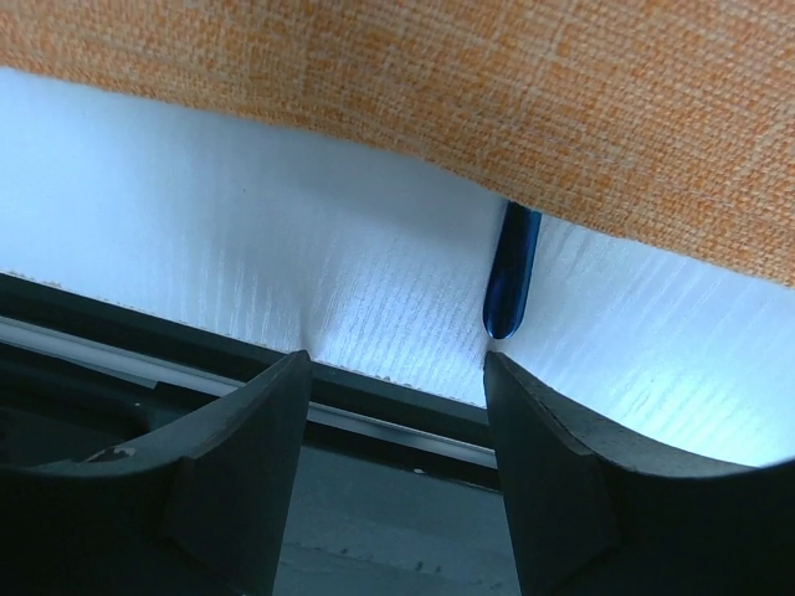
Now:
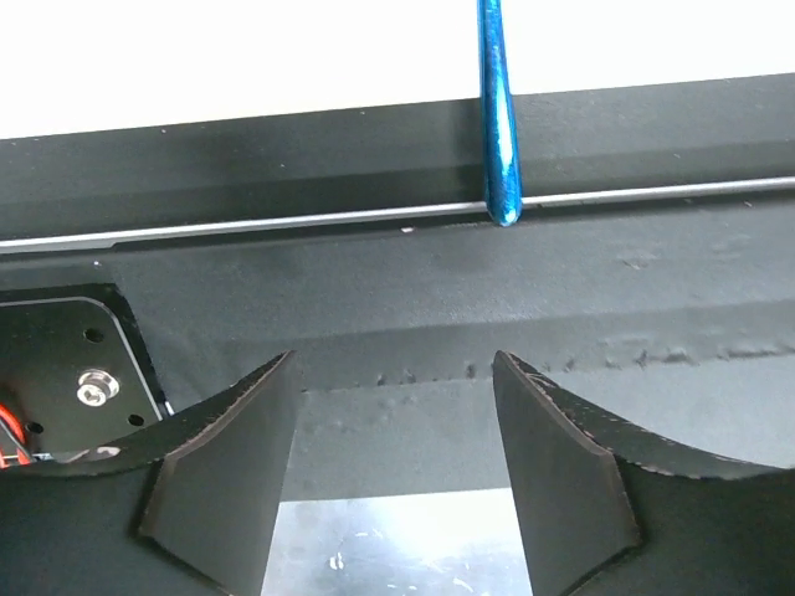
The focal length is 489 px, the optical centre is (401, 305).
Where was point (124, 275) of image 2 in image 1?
[161, 415]
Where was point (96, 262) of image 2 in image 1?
[137, 403]
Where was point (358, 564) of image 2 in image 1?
out of view
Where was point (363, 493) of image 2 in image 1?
out of view
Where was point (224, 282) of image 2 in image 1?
hidden
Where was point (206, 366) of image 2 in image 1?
hidden
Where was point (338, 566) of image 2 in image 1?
out of view
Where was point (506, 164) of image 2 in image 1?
hidden
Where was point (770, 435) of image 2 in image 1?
out of view
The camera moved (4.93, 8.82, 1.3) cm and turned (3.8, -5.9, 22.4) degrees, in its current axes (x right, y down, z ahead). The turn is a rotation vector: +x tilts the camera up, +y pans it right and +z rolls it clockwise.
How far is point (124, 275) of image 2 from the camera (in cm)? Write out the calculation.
In image 1: (161, 415)
Lens distortion: small
With the camera's turn undone = (161, 415) rotated by (-3.8, 5.9, -22.4) degrees = (279, 517)
Parallax in y = 517 - 275 = 242 px
Pixels from centre = 517 - 305 = 212 px
Depth = (focal length * move down - pixels from centre * move ahead) / parallax = (489 * 8.82 - 212 * 1.3) / 242 = (4312.98 - 275.6) / 242 = 4037.38 / 242 = 16.7 cm
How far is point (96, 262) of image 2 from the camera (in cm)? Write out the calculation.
In image 1: (137, 403)
Lens distortion: small
With the camera's turn undone = (137, 403) rotated by (-3.8, 5.9, -22.4) degrees = (254, 514)
Parallax in y = 514 - 262 = 252 px
Pixels from centre = 514 - 305 = 209 px
Depth = (focal length * move down - pixels from centre * move ahead) / parallax = (489 * 8.82 - 209 * 1.3) / 252 = (4312.98 - 271.7) / 252 = 4041.28 / 252 = 16.0 cm
